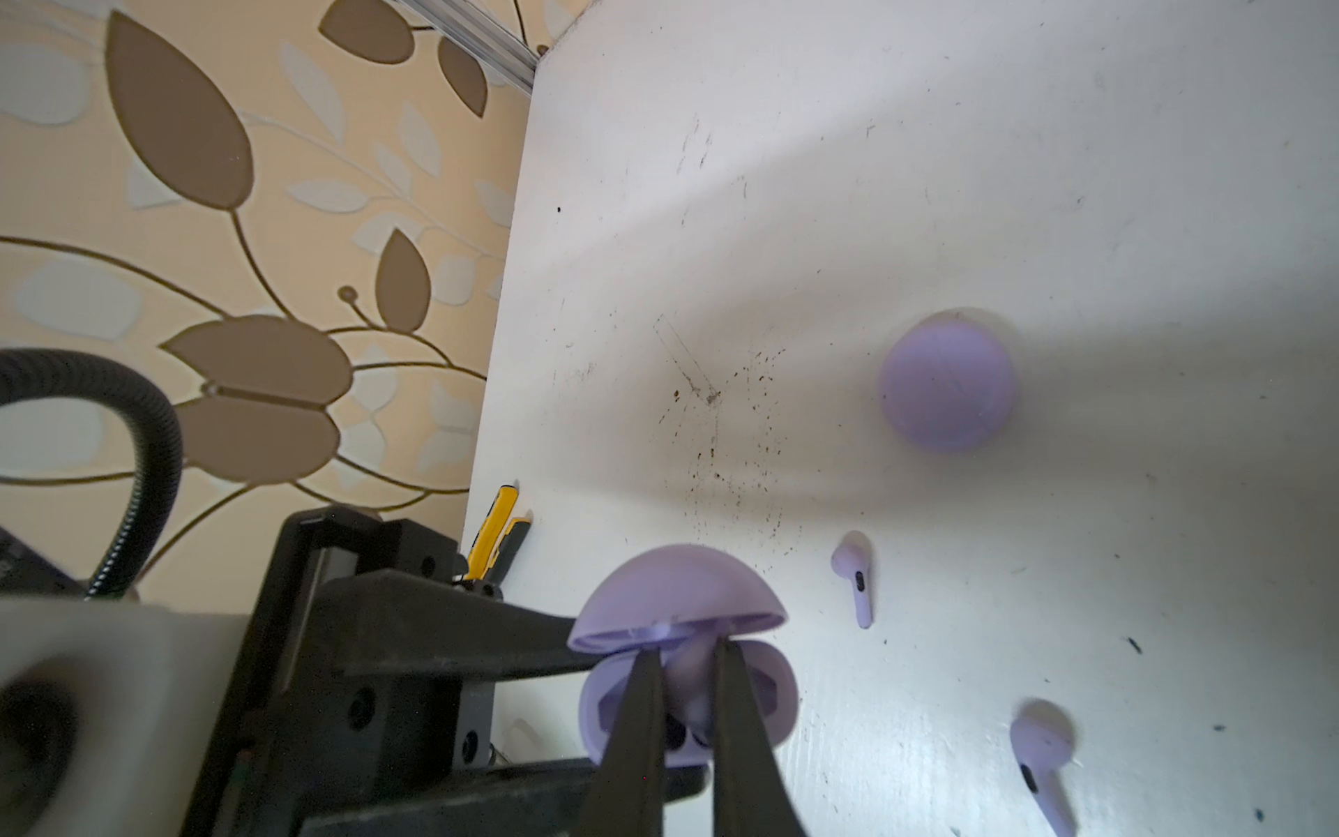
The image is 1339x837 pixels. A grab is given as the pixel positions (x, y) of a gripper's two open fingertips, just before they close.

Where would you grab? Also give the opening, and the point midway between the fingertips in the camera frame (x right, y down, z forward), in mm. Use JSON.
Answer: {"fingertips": [[890, 454], [1018, 315]], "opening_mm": 70, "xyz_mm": [110, -7, 195]}

